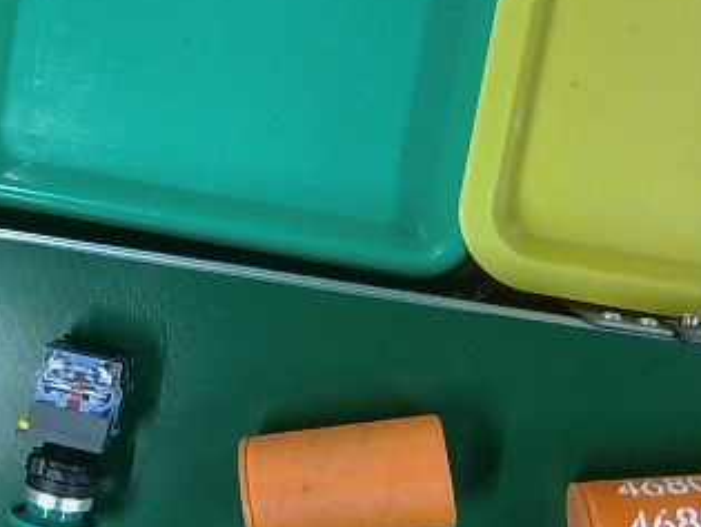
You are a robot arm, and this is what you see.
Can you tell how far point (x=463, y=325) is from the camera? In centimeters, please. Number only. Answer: 42.8
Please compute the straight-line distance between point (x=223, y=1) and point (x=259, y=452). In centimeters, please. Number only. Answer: 21.1
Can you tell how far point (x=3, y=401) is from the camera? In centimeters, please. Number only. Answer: 42.7
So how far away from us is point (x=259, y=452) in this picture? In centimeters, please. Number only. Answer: 41.0
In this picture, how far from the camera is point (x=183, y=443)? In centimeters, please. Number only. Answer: 43.1
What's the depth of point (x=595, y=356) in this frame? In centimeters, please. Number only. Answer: 43.1
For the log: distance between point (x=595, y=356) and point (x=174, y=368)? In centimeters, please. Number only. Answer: 17.1
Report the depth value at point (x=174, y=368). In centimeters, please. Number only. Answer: 42.7
